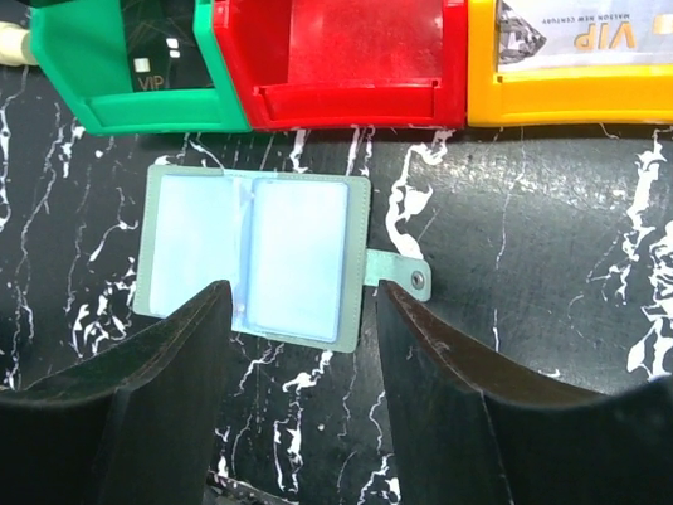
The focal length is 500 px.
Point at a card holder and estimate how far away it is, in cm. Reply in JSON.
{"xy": [250, 252], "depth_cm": 31.1}
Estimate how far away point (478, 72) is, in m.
0.225
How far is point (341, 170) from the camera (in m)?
0.304
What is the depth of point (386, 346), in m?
0.133
